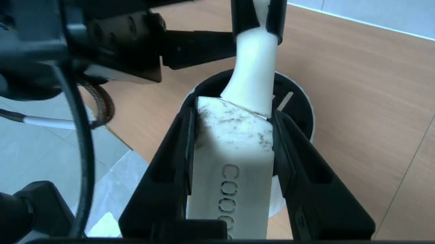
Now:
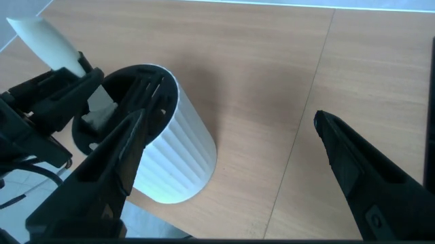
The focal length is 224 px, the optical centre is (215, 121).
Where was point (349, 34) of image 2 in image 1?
out of view
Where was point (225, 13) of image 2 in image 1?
[325, 26]
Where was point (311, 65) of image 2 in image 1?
[428, 108]
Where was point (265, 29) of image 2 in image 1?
[372, 54]
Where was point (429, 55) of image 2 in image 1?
out of view
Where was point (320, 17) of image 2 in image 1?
out of view
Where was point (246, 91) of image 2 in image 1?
[341, 117]
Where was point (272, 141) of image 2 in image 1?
[369, 184]
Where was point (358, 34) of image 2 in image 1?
out of view
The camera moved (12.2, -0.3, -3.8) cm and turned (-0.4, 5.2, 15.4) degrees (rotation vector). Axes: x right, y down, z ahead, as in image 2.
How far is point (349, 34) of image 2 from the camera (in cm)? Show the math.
Same point in image 1: out of view, so can't triangulate
Depth ≈ 47.1 cm
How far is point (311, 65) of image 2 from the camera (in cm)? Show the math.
Same point in image 1: (428, 108)
Lens distortion: small
Corrected for the turn = (428, 108) rotated by (0.4, -5.2, -15.4) degrees = (383, 58)
Disparity in x = 383 − 311 = 72 px
Pixels from centre = 383 − 215 = 168 px
Depth = (focal length × move right − pixels from centre × move ahead) / disparity = (224 × 12.2 − 168 × (-3.8)) / 72 = (2732.8 − (-638.4)) / 72 = 3371.2 / 72 = 46.8 cm
